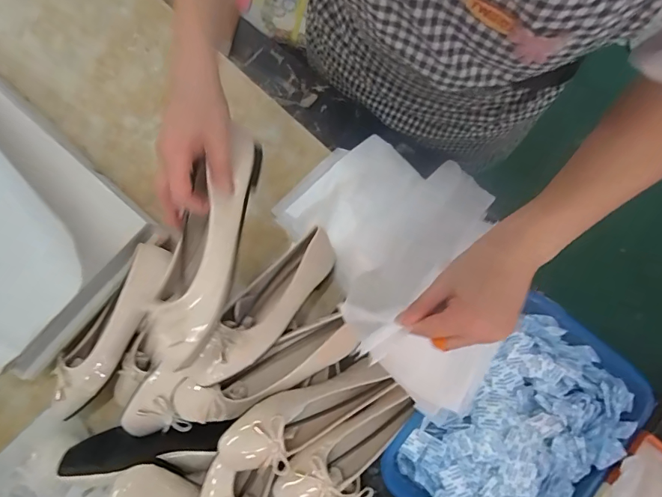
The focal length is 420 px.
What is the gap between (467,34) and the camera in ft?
1.008

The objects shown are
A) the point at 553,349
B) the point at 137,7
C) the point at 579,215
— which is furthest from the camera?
the point at 137,7

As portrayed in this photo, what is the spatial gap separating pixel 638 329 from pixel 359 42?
245.0cm

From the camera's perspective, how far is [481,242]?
14.46 inches

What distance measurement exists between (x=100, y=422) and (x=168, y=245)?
26.8 cm

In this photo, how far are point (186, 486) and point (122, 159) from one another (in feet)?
1.587

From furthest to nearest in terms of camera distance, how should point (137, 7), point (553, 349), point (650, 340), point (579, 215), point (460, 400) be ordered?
point (650, 340), point (137, 7), point (553, 349), point (460, 400), point (579, 215)

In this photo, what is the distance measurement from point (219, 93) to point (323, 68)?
1.086 ft

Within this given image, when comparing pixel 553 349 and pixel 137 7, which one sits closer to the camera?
pixel 553 349

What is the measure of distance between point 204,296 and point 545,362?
45.7 centimetres

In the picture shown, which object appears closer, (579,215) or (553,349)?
(579,215)

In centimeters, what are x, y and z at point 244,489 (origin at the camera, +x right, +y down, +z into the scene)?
(-10.7, 29.7, 51.7)

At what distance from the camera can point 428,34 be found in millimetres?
315

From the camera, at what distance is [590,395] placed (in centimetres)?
56.8

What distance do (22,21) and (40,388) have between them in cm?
59.2

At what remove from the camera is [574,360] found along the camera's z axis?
59.3cm

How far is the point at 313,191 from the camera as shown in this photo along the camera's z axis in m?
0.644

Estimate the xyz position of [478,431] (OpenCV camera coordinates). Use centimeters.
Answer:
(19.5, 24.2, 55.3)

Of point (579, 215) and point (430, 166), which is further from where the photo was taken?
point (430, 166)

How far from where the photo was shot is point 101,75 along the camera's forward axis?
69.2 cm

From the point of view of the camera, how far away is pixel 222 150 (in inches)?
15.51

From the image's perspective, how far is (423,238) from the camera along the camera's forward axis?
611 millimetres

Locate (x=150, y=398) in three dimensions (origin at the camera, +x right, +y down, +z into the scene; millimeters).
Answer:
(-234, 194, 542)
